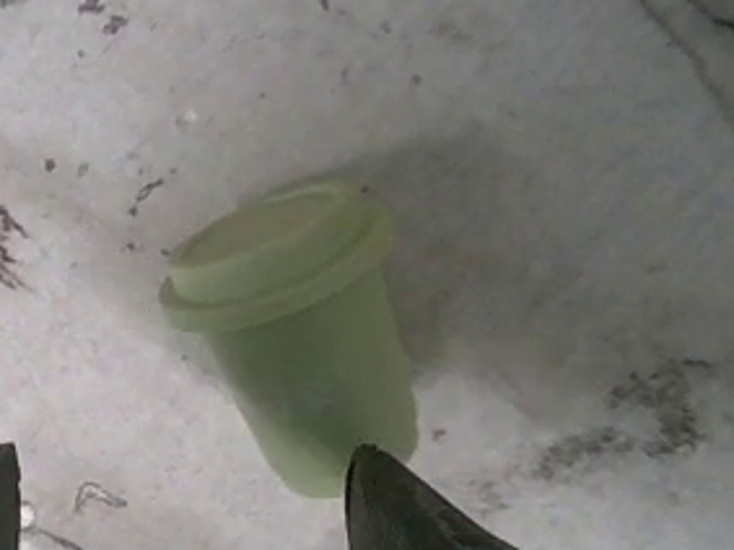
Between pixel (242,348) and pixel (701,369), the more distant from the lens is pixel (701,369).
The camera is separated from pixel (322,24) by one hundred sixty-eight millimetres.
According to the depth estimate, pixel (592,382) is one hundred eighty-two millimetres from the camera.
